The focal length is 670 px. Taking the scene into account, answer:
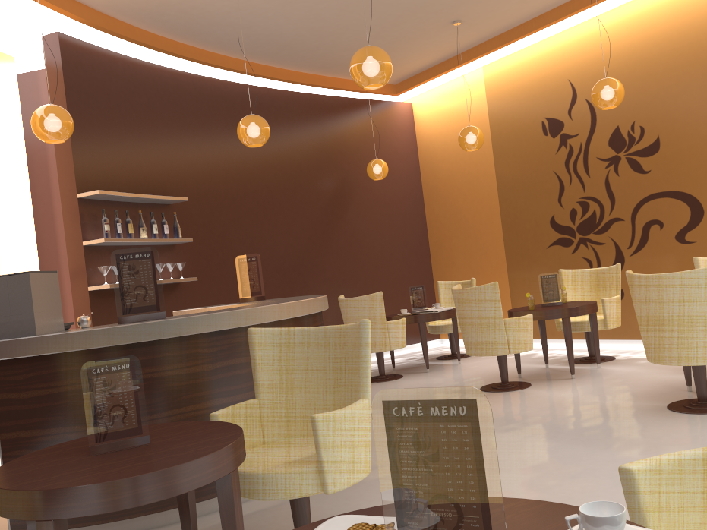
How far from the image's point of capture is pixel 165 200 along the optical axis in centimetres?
713

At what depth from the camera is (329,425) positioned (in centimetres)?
269

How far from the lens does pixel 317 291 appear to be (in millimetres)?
9082

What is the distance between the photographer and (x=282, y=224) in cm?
878

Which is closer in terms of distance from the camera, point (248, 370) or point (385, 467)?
point (385, 467)

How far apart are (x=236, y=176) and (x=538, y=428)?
506 centimetres

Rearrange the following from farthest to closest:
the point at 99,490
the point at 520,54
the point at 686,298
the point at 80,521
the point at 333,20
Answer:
the point at 520,54
the point at 333,20
the point at 686,298
the point at 80,521
the point at 99,490

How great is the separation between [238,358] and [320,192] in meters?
5.62

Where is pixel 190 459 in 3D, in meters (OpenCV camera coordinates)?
(-0.53, 0.63, 2.20)

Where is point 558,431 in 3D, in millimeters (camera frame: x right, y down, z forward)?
(1390, 1130, 4530)

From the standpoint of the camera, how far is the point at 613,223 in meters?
7.82

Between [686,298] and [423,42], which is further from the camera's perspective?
[423,42]

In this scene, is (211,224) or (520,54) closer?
(211,224)

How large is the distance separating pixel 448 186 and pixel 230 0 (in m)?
4.54

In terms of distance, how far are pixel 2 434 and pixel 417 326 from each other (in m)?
7.21

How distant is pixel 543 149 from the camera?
8.55 metres

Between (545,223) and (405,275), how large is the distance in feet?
7.74

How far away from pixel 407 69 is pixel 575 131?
8.44ft

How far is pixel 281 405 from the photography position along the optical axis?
3290mm

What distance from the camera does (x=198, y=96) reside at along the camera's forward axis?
26.1 ft

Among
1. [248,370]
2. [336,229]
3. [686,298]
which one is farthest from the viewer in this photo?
[336,229]

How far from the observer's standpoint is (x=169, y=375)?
11.9 ft

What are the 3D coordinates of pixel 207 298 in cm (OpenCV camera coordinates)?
(-167, 38, 774)
